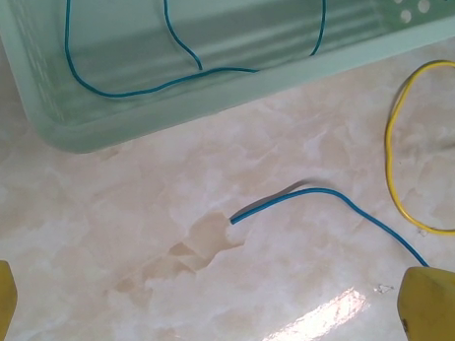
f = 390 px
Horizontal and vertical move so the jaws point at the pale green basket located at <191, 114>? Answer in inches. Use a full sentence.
To face the pale green basket located at <191, 114> head-on, the hand should translate 0.3 inches left and 0.5 inches up.
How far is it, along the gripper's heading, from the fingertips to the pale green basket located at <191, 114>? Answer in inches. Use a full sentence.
The approach-axis offset between the TCP and the pale green basket located at <191, 114> is 3.0 inches.
